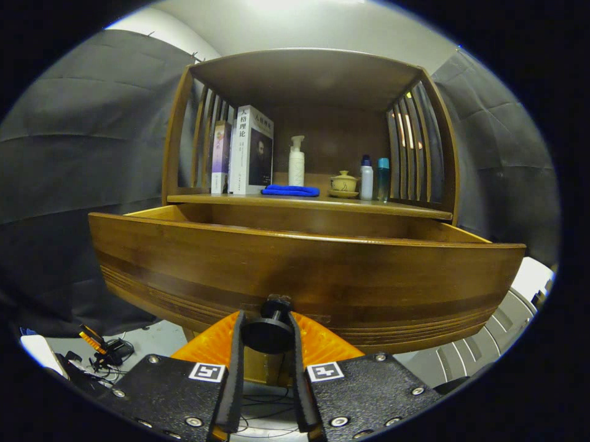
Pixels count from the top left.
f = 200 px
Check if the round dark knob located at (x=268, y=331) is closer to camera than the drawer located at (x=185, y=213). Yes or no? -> yes
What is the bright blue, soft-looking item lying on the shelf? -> a folded cloth
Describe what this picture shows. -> A gripper with orange-sided fingers is at the dark knob of a wooden cabinet's drawer, below a shelf holding books, bottles, a blue item and a small lidded vessel.
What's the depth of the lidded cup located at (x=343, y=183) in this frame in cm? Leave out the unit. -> 52.2
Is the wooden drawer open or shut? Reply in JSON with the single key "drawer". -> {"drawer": "open"}
